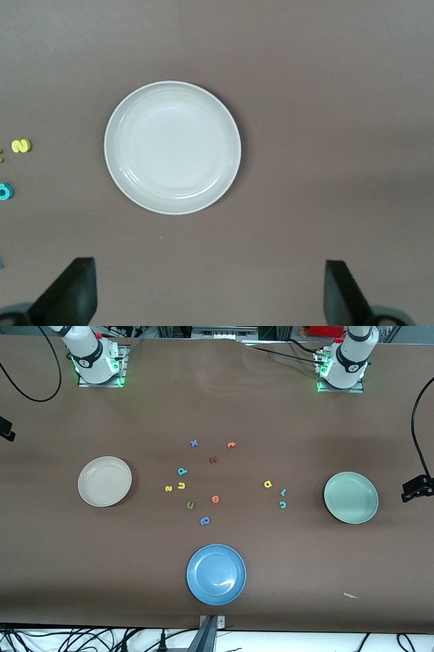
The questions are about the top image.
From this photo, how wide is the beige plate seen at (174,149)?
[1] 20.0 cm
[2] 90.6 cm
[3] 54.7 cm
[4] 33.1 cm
1
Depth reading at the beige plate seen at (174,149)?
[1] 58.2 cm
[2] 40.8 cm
1
